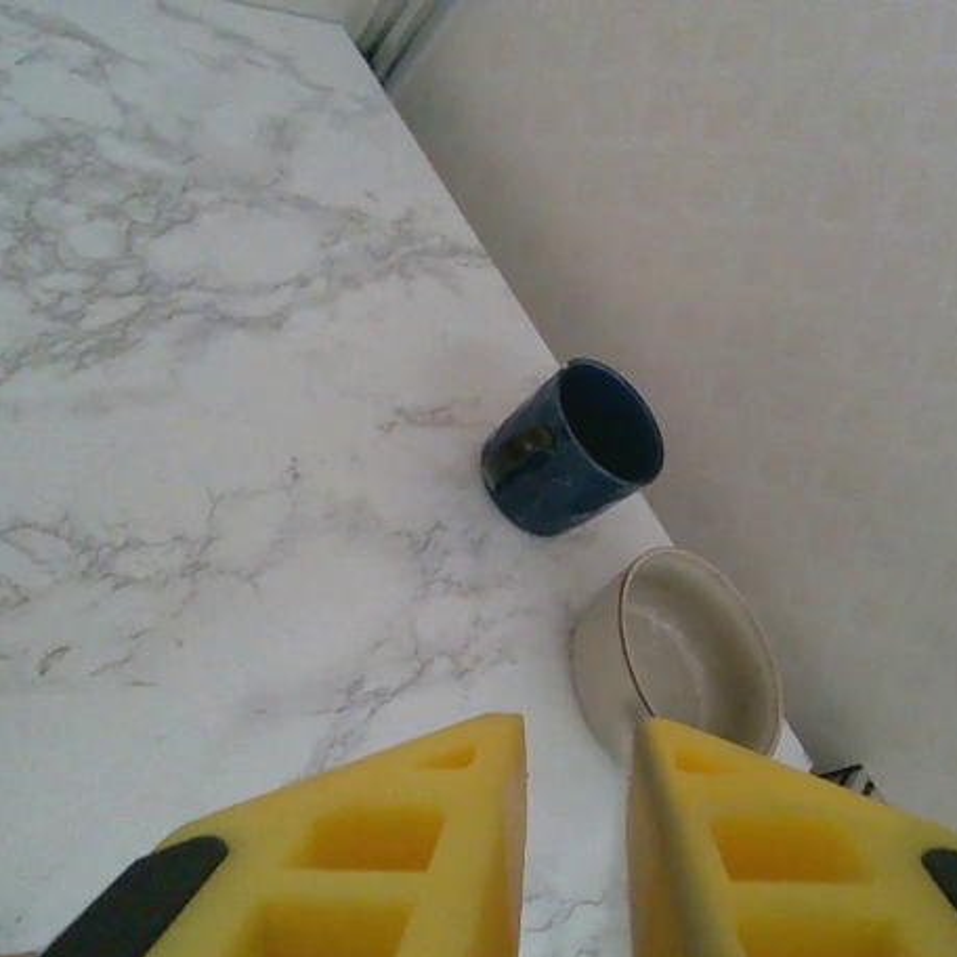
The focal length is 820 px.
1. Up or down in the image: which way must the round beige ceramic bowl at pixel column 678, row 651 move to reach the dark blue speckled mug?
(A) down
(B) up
B
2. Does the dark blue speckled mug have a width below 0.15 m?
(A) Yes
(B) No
A
